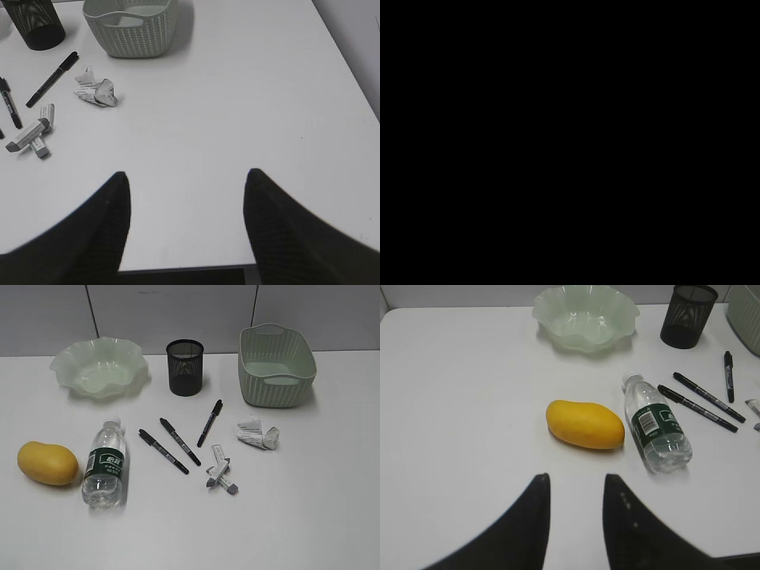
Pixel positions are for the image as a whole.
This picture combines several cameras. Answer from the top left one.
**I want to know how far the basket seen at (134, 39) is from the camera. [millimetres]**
~491 mm.

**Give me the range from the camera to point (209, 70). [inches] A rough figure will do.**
~20 in.

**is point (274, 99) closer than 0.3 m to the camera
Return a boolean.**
False

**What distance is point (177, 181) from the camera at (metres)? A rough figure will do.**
~0.38 m.

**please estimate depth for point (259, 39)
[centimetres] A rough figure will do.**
~55 cm.

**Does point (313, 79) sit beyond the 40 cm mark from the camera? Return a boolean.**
True

